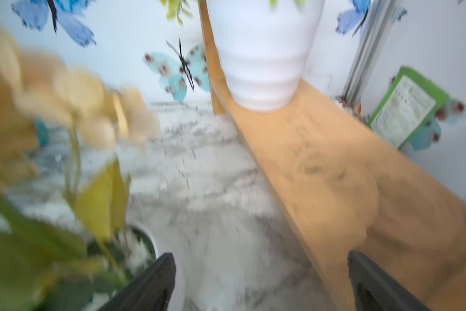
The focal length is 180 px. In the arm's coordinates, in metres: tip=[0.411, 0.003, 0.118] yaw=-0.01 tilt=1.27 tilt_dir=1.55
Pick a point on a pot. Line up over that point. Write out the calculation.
Pot: pixel (264, 35)
Going straight down, the gripper lands at: (253, 308)
Gap right in the image ≈ 0.002 m
Gap up in the image ≈ 0.166 m
Image right, in the arm's axes = (cos(yaw), sin(yaw)) = (cos(-0.01), sin(-0.01)) = (1.000, -0.010)
Image up, in the arm's axes = (-sin(yaw), cos(yaw)) = (0.010, 1.000)
Move = gap right × image right + gap up × image up = 0.002 × (1.000, -0.010) + 0.166 × (0.010, 1.000) = (0.004, 0.166) m
Goal = tip + move = (0.411, 0.003) + (0.004, 0.166) = (0.415, 0.169) m
Length of the move = √(0.004² + 0.166²) = 0.166 m
Lined up already (within 0.02 m)? 0.166 ≥ 0.02, so no
